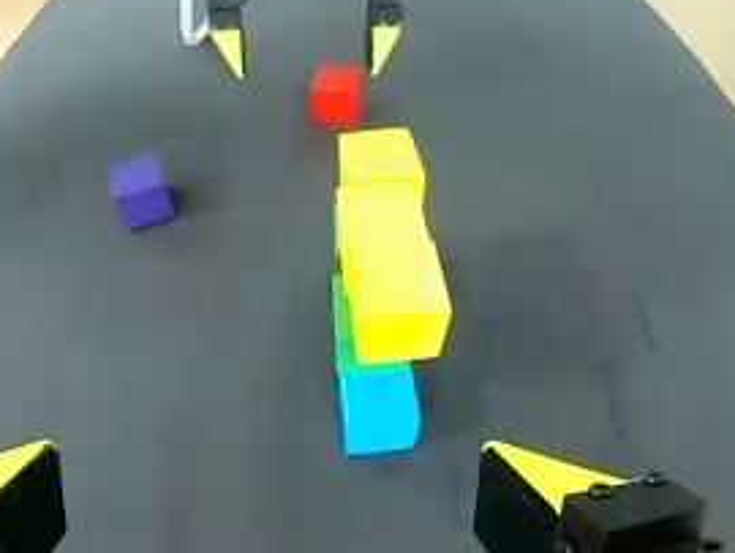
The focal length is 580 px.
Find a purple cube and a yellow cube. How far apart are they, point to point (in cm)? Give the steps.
Purple cube: pixel (137, 181), depth ~ 32.2 cm
Yellow cube: pixel (371, 153), depth ~ 22.9 cm
Difference across the image ~ 12.0 cm
Depth difference = 32.2 - 22.9 = 9.3 cm
Straight-line distance = sqrt(difference across the image**2 + depth difference**2) = sqrt(12.0**2 + 9.3**2) = 15.2 cm
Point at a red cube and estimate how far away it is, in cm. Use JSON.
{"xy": [336, 91], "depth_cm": 36.7}
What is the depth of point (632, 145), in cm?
34.9
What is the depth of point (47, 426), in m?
0.256
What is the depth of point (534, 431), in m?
0.232
